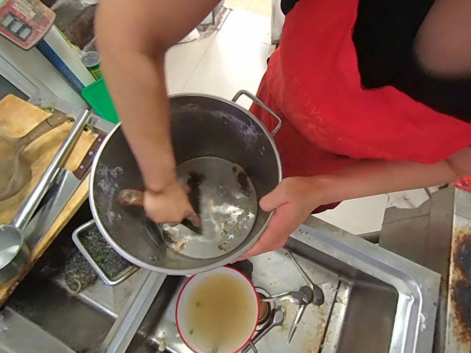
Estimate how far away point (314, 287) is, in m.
0.674
